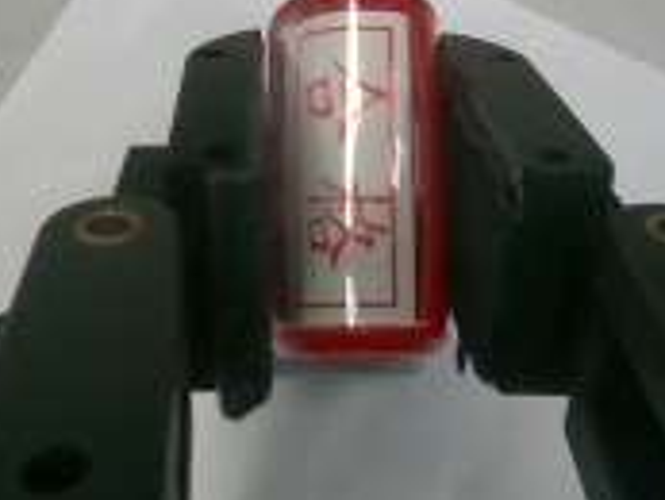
For pixel x=159, y=182 versus pixel x=51, y=332, the deeper object is pixel x=159, y=182.
The estimated depth of pixel x=555, y=228 from the camera is 85 mm.
The distance from the camera to pixel x=509, y=325 comes out to 90 mm.
distance from pixel x=509, y=325 to pixel x=255, y=286 is roughly 27 mm
The estimated depth of pixel x=132, y=205 from the camera is 83 mm.
